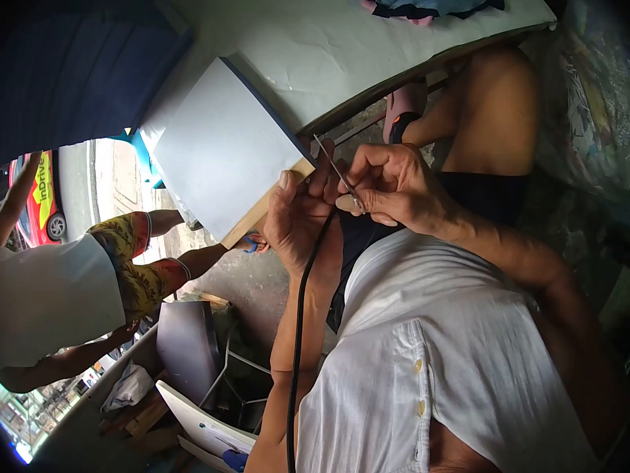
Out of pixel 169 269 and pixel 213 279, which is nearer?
pixel 169 269

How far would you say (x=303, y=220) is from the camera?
268 millimetres

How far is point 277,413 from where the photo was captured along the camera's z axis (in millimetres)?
267

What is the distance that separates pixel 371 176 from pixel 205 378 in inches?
60.94

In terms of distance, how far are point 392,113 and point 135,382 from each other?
1929 mm

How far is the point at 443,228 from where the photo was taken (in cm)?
21.1

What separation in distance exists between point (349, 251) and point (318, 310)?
20.4 centimetres

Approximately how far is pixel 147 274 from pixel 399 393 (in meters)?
0.807

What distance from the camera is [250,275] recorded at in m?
1.261

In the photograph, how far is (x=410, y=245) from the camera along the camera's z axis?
0.340m

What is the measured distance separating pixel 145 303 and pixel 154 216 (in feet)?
1.338

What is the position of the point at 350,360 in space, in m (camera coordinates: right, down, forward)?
(0.037, 0.132, 0.232)

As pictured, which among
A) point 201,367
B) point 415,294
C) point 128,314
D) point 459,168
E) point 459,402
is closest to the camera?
point 459,402

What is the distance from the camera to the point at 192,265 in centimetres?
84.1

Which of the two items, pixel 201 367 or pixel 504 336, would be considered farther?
pixel 201 367

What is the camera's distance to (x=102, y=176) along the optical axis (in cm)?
205.7

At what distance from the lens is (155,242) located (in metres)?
2.052

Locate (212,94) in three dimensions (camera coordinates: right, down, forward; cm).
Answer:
(-11.2, -15.3, 21.1)

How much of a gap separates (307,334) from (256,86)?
313 mm

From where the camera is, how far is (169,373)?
50.49 inches

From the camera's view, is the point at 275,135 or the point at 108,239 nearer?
the point at 275,135

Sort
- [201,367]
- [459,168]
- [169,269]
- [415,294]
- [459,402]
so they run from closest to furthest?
[459,402] < [415,294] < [459,168] < [169,269] < [201,367]

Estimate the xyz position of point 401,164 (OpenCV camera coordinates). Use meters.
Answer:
(0.080, -0.067, 0.207)
